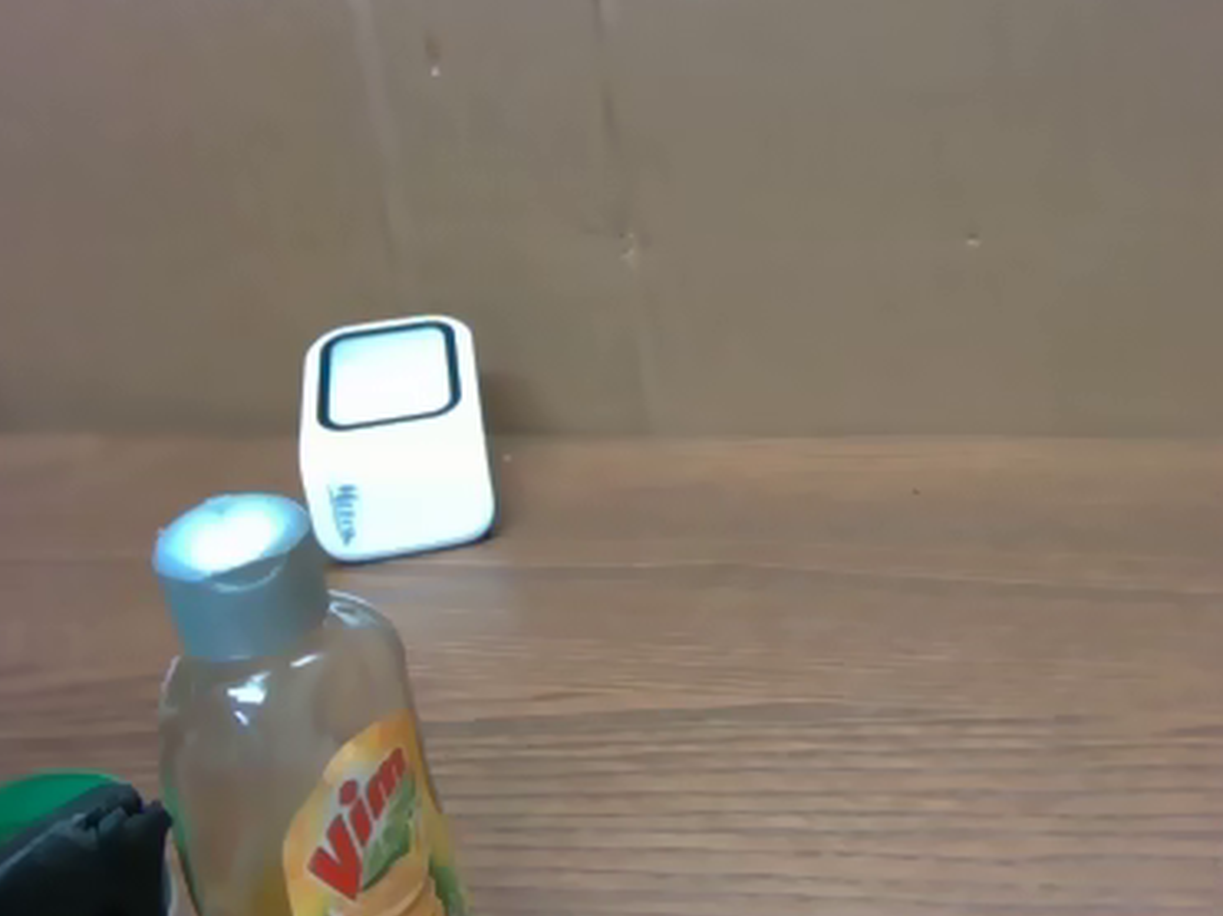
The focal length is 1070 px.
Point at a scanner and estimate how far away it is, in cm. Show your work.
Position in the image: (397, 433)
Edges: (301, 452), (483, 424)
Apparent size = √((483 − 301)² + (452 − 424)²) = 184 px
Physical size ≈ 8.9 cm
Depth = focal length × physical size / apparent size = 1070 × 8.9 / 184 = 51.8 cm
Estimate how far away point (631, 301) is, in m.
0.63
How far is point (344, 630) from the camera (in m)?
0.23
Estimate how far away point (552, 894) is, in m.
0.33
